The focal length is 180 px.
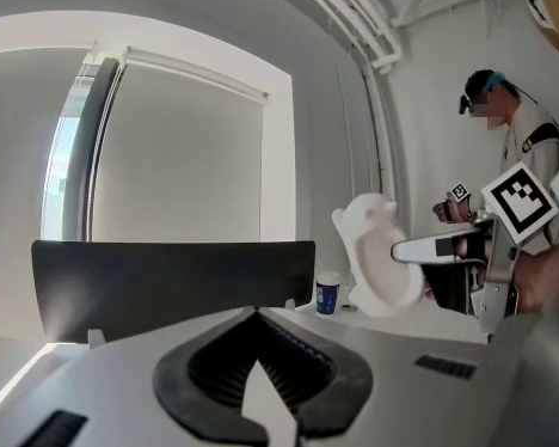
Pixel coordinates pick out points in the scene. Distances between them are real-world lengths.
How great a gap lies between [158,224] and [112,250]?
28.7 centimetres

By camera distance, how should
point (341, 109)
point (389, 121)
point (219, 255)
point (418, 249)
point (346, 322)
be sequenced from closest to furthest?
point (418, 249) → point (219, 255) → point (346, 322) → point (341, 109) → point (389, 121)

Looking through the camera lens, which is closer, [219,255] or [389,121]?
[219,255]

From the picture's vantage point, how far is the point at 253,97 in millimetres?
778

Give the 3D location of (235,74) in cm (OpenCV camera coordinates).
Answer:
(-17.9, -68.0, 66.5)

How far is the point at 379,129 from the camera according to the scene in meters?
1.42

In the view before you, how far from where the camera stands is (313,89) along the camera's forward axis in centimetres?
85.2

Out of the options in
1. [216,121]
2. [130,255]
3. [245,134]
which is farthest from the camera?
[245,134]

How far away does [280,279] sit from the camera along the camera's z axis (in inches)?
21.71

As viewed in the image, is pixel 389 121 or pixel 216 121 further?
pixel 389 121

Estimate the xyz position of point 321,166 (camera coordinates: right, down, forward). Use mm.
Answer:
(211, -278, 865)

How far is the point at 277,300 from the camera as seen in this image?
0.55 m

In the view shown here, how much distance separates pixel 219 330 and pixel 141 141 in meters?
0.70

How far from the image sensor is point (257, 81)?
2.398ft

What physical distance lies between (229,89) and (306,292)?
3.036ft

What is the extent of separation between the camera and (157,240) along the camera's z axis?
536 millimetres

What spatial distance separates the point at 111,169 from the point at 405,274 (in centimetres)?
77.4

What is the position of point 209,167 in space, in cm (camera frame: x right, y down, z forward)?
(-27.5, -22.4, 66.5)

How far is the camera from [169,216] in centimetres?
56.5

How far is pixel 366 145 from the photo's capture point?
127.1 centimetres

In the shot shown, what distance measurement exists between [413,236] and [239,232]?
68.47 inches

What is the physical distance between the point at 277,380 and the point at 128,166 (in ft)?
2.26
